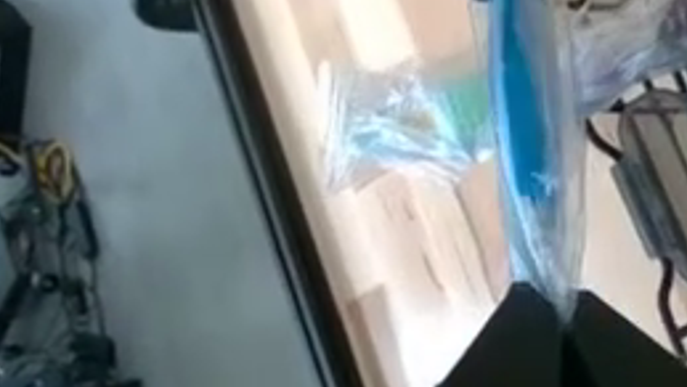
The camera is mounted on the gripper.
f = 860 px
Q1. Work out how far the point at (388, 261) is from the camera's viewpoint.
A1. Around 50.6 cm

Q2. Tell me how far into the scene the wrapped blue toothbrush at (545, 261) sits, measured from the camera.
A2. Around 10.3 cm

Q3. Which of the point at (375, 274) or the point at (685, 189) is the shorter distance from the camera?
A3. The point at (685, 189)

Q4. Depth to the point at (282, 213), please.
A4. Around 58.1 cm

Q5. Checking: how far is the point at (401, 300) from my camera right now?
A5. Around 50.0 cm

